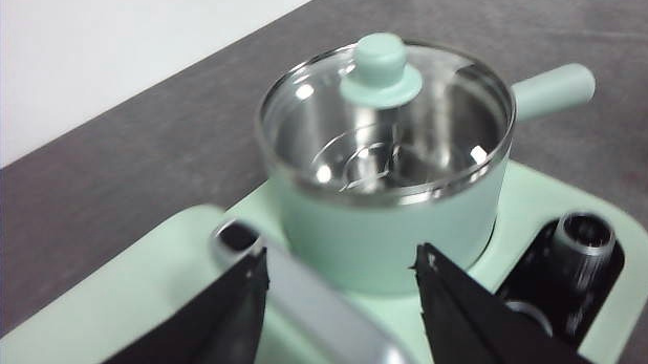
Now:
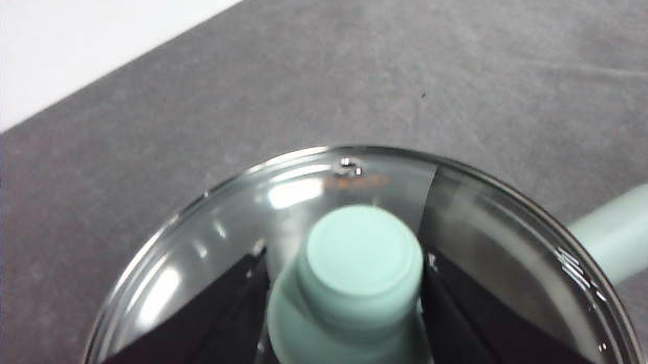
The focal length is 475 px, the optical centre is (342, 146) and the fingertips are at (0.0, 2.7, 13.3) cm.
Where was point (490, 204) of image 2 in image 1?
[469, 71]
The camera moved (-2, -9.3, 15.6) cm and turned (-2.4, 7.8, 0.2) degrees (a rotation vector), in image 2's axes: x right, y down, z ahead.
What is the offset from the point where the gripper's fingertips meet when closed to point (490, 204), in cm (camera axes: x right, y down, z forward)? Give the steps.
Same point in image 1: (469, 71)
Lens distortion: small
With the camera's turn undone = (469, 71) rotated by (2.4, -7.8, -0.2) degrees = (402, 52)
Parallax in y = 52 − 204 = -152 px
Pixels from centre = 52 − 146 = -94 px
Depth = (focal length × move down − pixels from centre × move ahead) / parallax = (475 × (-9.3) − (-94) × 15.6) / (-152) = (-4417.5 − (-1466.4)) / (-152) = -2951.1 / (-152) = 19.4 cm
Right of the camera = (x − centre x) × depth / focal length = (490 − 342) × 19.4 / 475 = 6.0 cm
Down from the camera = (y − centre y) × depth / focal length = (204 − 146) × 19.4 / 475 = 2.4 cm
From the fingertips = (right, down, depth) − fingertips = (6.0, 2.4, 19.4) − (0.0, 2.7, 13.3) = (6.0, -0.3, 6.1) cm
Between the fingers? no
